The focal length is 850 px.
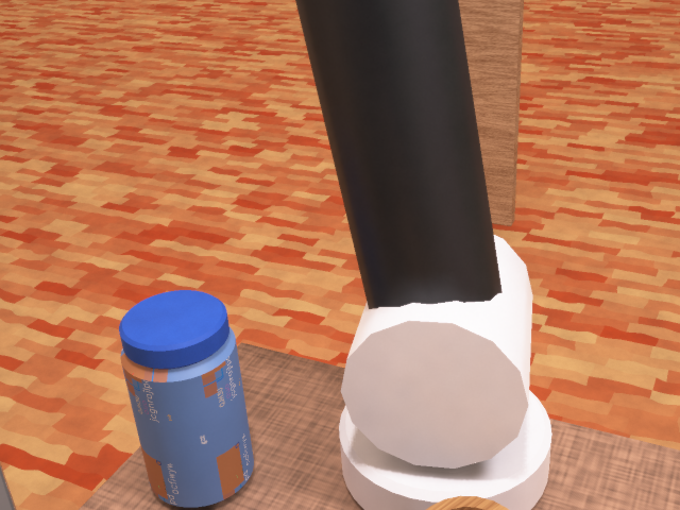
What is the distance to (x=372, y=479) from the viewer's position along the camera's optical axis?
46.0 centimetres

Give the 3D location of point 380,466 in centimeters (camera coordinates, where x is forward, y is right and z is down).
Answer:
(46.3, 2.2, 11.5)

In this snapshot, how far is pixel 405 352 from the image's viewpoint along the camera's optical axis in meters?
0.41

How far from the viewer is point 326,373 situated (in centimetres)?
59.6

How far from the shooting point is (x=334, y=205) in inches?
97.35

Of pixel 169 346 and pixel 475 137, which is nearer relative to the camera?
pixel 475 137

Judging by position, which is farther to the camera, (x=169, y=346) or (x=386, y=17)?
(x=169, y=346)

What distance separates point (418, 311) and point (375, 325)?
0.074ft

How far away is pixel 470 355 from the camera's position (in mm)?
406

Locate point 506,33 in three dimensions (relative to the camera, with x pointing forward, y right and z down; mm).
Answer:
(2046, 400, -533)

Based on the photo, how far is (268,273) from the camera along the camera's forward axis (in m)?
2.16

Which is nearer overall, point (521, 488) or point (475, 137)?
point (475, 137)

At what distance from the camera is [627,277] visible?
79.93 inches

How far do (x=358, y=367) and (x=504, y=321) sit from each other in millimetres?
76

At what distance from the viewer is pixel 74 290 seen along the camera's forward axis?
84.40 inches

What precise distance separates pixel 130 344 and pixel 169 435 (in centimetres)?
5.6

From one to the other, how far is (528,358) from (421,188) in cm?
11.6
